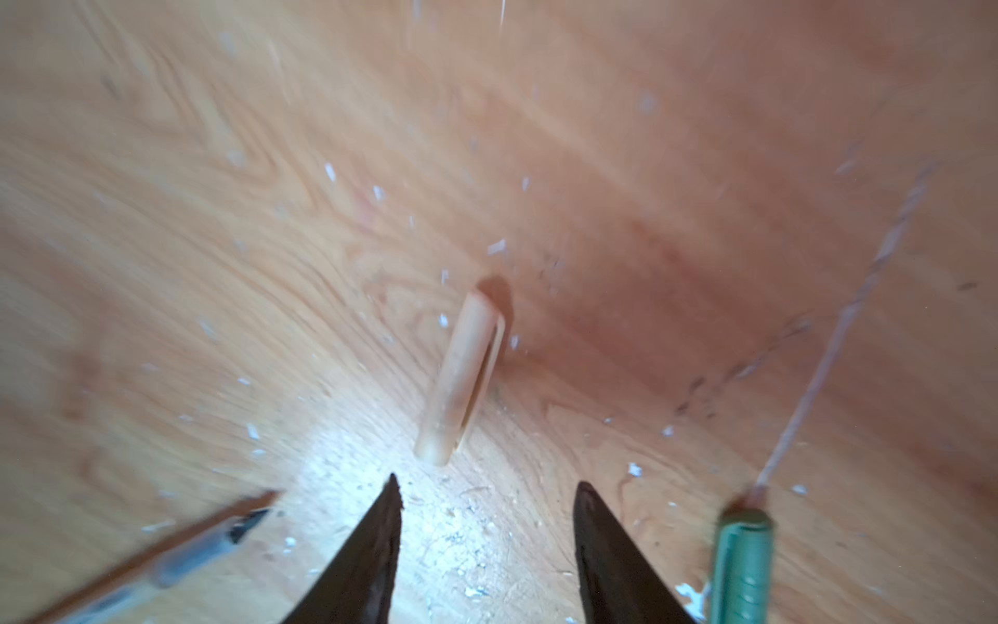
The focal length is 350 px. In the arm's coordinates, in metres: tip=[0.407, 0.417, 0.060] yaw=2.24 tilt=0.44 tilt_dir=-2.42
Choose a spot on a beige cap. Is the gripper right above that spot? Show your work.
Beige cap: at (461, 378)
Spot straight below the gripper: (486, 441)
Gap right in the picture ≈ -0.009 m
Gap up in the picture ≈ 0.022 m
Picture right, in the arm's axes = (cos(yaw), sin(yaw)) = (cos(2.24), sin(2.24)) = (-0.620, 0.784)
Picture up, in the arm's axes = (-sin(yaw), cos(yaw)) = (-0.784, -0.620)
Move = gap right × picture right + gap up × picture up = -0.009 × (-0.620, 0.784) + 0.022 × (-0.784, -0.620) = (-0.012, -0.021) m
Target = tip + move = (0.407, 0.417) + (-0.012, -0.021) = (0.395, 0.396) m
Distance to move = √((-0.012)² + (-0.021)²) = 0.024 m
Lined up (within 0.02 m)? 0.024 ≥ 0.02, so no
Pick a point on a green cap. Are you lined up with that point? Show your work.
Green cap: at (742, 567)
Spot straight below the gripper: (486, 441)
Gap right in the picture ≈ 0.092 m
Gap up in the picture ≈ -0.041 m
Picture right, in the arm's axes = (cos(yaw), sin(yaw)) = (cos(2.24), sin(2.24)) = (-0.620, 0.784)
Picture up, in the arm's axes = (-sin(yaw), cos(yaw)) = (-0.784, -0.620)
Move = gap right × picture right + gap up × picture up = 0.092 × (-0.620, 0.784) + (-0.041) × (-0.784, -0.620) = (-0.025, 0.098) m
Target = tip + move = (0.407, 0.417) + (-0.025, 0.098) = (0.382, 0.515) m
Distance to move = √((-0.025)² + 0.098²) = 0.101 m
Lined up (within 0.02 m)? 0.101 ≥ 0.02, so no
